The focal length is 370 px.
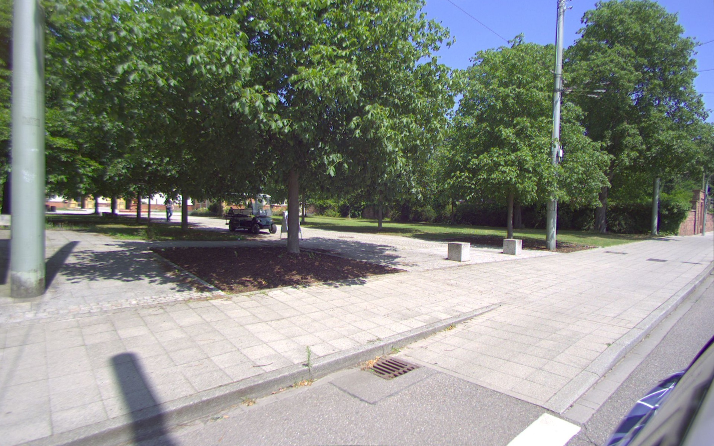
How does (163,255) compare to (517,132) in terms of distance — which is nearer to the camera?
(163,255)

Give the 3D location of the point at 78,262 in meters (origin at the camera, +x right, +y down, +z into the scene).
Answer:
(-5.28, 0.81, 7.11)

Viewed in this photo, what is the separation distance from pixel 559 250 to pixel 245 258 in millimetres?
12459

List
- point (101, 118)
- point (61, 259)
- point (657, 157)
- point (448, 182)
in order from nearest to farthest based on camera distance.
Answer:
point (101, 118)
point (61, 259)
point (448, 182)
point (657, 157)

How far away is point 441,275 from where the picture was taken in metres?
7.87

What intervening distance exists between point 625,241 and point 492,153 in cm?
980

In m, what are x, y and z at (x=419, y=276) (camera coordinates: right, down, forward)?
(1.38, 1.15, 7.62)

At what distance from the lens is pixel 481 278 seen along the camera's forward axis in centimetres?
774

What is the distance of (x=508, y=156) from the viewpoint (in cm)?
1400

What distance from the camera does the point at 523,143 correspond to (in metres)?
16.1

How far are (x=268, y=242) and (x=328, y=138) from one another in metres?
6.44

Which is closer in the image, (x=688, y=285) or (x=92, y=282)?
(x=92, y=282)

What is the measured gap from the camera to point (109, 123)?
21.1 feet

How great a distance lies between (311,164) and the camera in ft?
25.4

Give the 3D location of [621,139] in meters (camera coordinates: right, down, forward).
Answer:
(17.51, -4.98, 23.98)

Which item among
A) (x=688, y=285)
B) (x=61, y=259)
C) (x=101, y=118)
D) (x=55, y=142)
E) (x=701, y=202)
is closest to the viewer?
(x=101, y=118)

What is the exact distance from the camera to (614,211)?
29165mm

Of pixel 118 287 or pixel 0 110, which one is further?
pixel 0 110

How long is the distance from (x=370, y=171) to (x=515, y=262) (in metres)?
5.14

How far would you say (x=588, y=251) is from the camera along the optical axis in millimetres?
14087

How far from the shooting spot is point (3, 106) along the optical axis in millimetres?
15598

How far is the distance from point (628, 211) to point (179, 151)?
31557 millimetres

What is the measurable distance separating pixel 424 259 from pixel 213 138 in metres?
6.07
